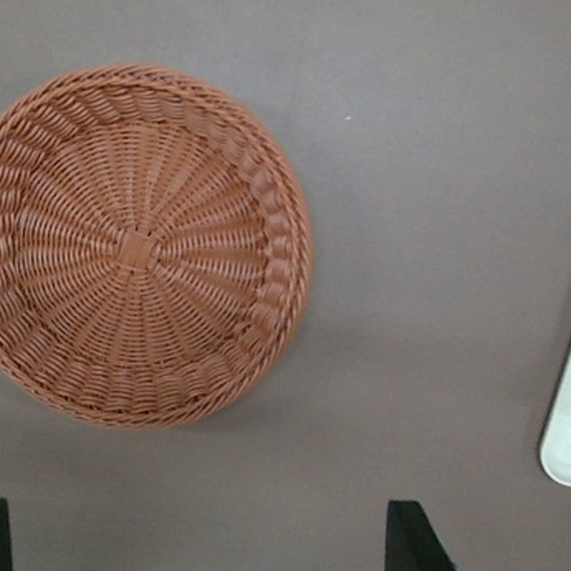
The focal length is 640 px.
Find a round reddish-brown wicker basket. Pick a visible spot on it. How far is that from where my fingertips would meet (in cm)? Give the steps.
Where the fingertips would meet: at (203, 510), depth ≈ 16.3 cm
Round reddish-brown wicker basket: at (131, 234), depth ≈ 55.0 cm
Forward = object depth − fingertip depth = 55.0 − 16.3 = 38.7 cm
Right of the fingertips ≈ -9.0 cm
Down from the fingertips ≈ -11.3 cm
Total distance = √(forward² + right² + down²) = √(38.7² + (-9.0)² + (-11.3)²) = 41.3 cm
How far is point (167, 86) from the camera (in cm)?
48.7
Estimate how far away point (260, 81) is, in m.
0.54
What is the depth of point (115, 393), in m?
0.56
